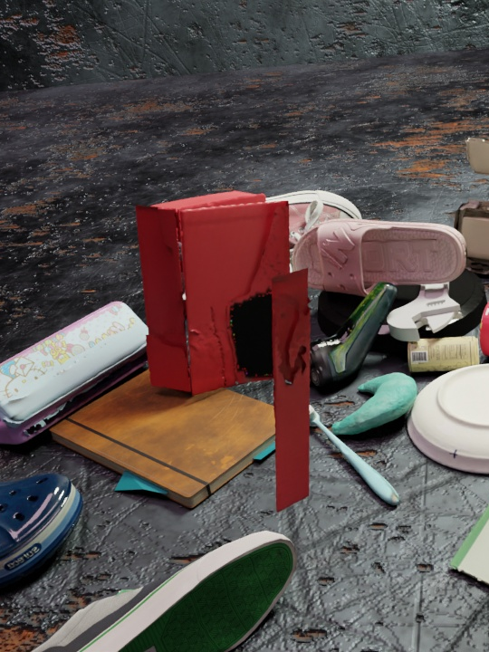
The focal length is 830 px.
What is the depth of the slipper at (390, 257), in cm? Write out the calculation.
Edge pixels: (291, 257), (467, 258)
Physical size across the line of sight ≈ 21.9 cm
Size in pixels = √((467 - 291)² + (258 - 257)²) = 176 px
Depth = focal length × physical size / size in pixels = 830 × 21.9 / 176 = 103.3 cm
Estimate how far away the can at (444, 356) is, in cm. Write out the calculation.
Edge pixels: (407, 357), (479, 352)
Physical size across the line of sight ≈ 8.3 cm
Size in pixels = √((479 - 407)² + (357 - 352)²) = 72 px
Depth = focal length × physical size / size in pixels = 830 × 8.3 / 72 = 95.7 cm
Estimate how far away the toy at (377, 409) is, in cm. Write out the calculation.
Edge pixels: (331, 425), (418, 390)
Physical size across the line of sight ≈ 9.9 cm
Size in pixels = √((418 - 331)² + (425 - 390)²) = 94 px
Depth = focal length × physical size / size in pixels = 830 × 9.9 / 94 = 87.4 cm
